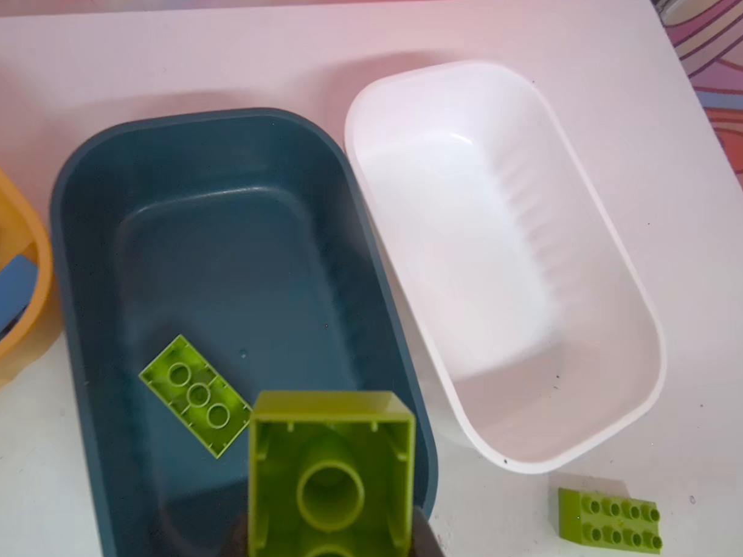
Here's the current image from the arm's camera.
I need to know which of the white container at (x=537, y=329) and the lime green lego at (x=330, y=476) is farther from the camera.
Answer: white container
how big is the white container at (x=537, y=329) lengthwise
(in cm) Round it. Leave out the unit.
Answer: 25
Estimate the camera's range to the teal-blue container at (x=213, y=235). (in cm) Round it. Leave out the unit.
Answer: 28
